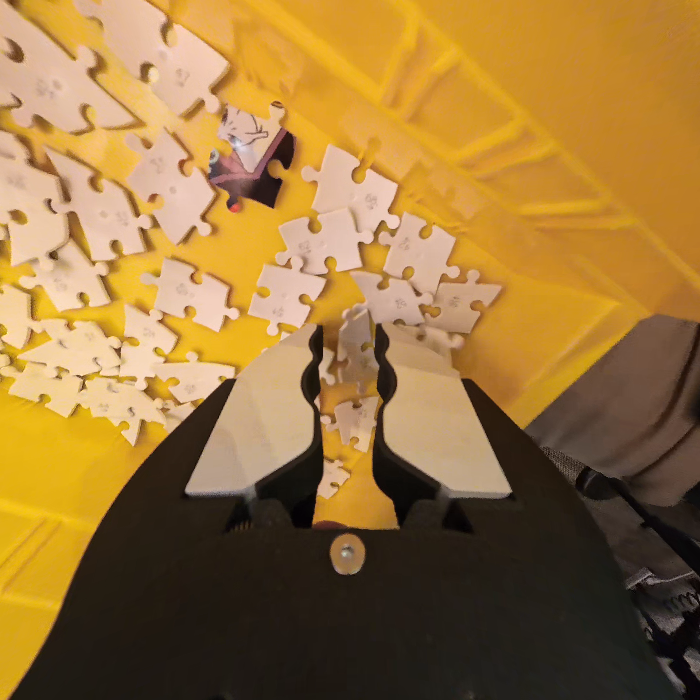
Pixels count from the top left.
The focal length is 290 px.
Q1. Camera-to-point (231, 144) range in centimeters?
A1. 10.8

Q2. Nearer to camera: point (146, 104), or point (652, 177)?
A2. point (652, 177)

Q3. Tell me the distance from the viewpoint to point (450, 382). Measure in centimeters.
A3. 9.2

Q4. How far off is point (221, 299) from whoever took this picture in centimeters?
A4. 13.3

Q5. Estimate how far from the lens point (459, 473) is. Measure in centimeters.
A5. 6.6

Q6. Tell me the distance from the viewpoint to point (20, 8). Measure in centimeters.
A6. 9.3

